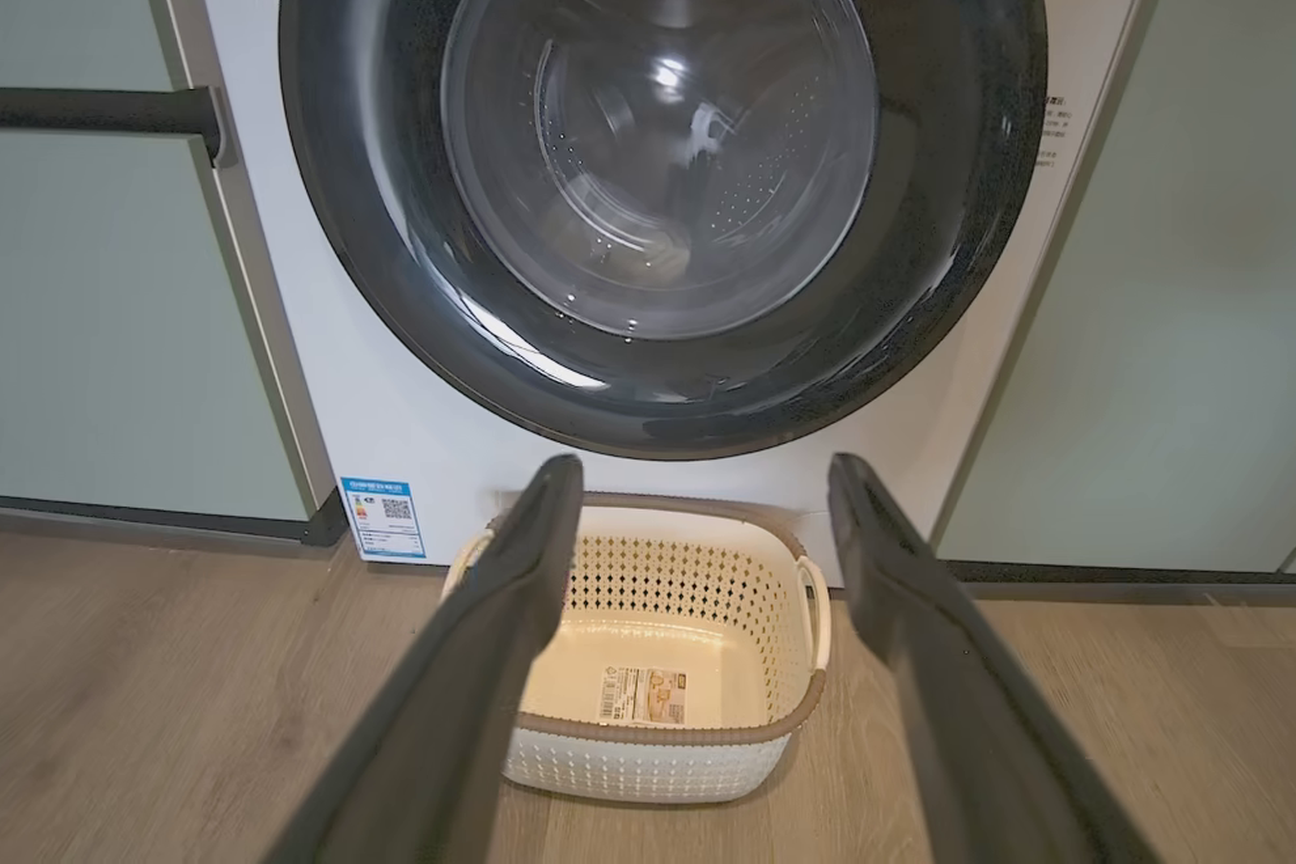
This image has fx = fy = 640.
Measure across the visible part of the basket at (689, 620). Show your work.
True size ~ 25.1 cm
Endpoints: (646, 801), (717, 504)
Size in the image = sqrt((717 - 646)**2 + (801 - 504)**2) = 305 px
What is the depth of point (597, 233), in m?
0.496
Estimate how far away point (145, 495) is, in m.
0.639
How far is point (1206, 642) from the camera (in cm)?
71.9
